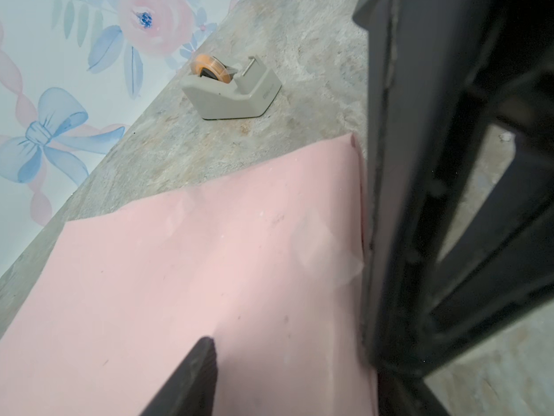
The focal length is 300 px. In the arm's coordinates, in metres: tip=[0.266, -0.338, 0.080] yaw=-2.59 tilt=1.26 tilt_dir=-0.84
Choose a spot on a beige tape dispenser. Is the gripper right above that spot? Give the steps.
Beige tape dispenser: at (232, 92)
Where the gripper would land: (295, 354)
Offset right in the picture ~ -0.096 m
Offset up in the picture ~ 0.262 m
Picture right, in the arm's axes = (cos(yaw), sin(yaw)) = (cos(-2.59), sin(-2.59)) = (-0.852, -0.524)
Picture up, in the arm's axes = (-sin(yaw), cos(yaw)) = (0.524, -0.852)
Move = offset right * picture right + offset up * picture up = -0.096 * (-0.852, -0.524) + 0.262 * (0.524, -0.852) = (0.219, -0.173) m
Goal = tip + move = (0.266, -0.338) + (0.219, -0.173) = (0.485, -0.511) m
Distance to move = sqrt(0.219**2 + (-0.173)**2) = 0.279 m
Lined up (within 0.02 m)? 0.279 >= 0.02, so no
